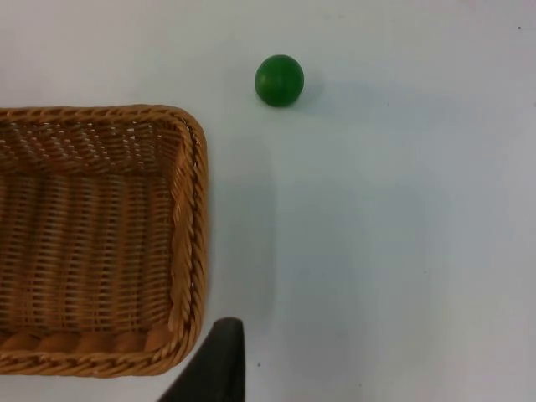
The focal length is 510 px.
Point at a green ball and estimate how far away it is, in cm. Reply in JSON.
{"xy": [280, 80], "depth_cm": 43.1}
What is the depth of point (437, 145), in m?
0.45
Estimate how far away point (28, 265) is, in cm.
38.7
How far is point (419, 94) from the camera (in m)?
0.47
